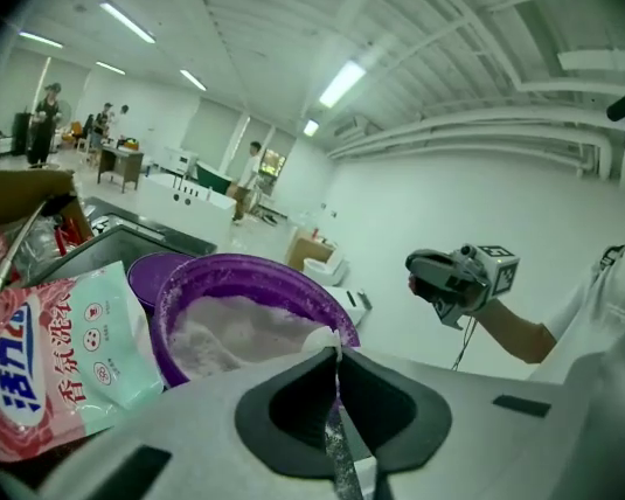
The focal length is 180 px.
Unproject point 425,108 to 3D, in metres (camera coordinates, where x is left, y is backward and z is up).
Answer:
(-1.161, -1.385, 1.555)

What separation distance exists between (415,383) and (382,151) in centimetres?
354.8

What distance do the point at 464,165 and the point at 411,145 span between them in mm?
932

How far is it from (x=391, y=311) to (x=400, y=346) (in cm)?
36.7

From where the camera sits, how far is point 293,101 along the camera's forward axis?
2959 millimetres

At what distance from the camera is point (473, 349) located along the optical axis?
2.722 feet

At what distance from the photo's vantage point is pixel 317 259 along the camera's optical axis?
2.90m

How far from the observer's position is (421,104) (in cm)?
145.7

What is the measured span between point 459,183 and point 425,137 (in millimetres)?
660

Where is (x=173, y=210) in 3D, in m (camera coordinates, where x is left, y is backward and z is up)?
(2.126, -2.356, 0.612)

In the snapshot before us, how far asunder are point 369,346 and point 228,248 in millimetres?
2467

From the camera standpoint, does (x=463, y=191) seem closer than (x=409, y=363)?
No

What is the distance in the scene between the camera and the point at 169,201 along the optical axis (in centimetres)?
230.1

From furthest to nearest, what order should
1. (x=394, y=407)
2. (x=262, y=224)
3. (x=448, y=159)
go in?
(x=262, y=224) → (x=448, y=159) → (x=394, y=407)

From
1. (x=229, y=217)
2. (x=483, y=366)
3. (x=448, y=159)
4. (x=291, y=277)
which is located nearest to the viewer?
(x=291, y=277)

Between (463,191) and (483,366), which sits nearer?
(483,366)

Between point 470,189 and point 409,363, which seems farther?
point 470,189

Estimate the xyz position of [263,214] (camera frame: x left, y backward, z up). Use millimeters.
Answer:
(1347, -4780, 979)

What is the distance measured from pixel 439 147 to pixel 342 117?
202.9 centimetres

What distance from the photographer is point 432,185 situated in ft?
5.55

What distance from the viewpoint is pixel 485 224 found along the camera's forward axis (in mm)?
1036

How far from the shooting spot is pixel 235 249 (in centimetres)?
279.7

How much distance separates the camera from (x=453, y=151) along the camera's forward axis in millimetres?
1511
